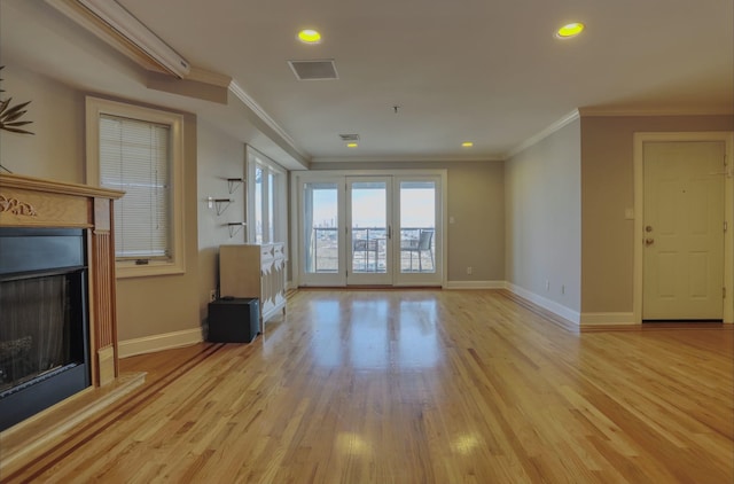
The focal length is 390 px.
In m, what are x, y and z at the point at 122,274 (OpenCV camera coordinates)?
(-1.97, 0.26, 3.12)

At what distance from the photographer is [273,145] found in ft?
15.6

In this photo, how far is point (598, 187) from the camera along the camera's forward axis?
411cm

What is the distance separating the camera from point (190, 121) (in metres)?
3.46

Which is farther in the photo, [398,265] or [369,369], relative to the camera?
[398,265]

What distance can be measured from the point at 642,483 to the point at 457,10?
247 cm

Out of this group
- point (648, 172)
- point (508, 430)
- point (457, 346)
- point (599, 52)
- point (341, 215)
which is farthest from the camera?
point (341, 215)

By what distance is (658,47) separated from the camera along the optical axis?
2688mm

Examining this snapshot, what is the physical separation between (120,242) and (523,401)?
3.22 metres

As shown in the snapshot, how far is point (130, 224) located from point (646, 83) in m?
4.54

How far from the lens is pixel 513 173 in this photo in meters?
6.25

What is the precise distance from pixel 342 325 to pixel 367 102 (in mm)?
2335

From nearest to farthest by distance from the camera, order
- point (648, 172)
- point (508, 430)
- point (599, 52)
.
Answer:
point (508, 430) < point (599, 52) < point (648, 172)

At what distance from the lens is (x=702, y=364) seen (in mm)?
2926

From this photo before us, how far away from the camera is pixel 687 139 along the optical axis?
161 inches

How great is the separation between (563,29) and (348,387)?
267 cm

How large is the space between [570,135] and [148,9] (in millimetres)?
4092

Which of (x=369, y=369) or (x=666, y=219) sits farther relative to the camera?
(x=666, y=219)

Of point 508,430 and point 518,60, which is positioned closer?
point 508,430

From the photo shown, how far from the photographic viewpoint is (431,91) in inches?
138

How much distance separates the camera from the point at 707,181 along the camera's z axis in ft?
13.5

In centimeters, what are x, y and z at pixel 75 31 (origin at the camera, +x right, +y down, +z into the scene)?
(-168, -121, 223)

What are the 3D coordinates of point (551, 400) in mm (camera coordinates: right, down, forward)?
(1100, 949, 2314)
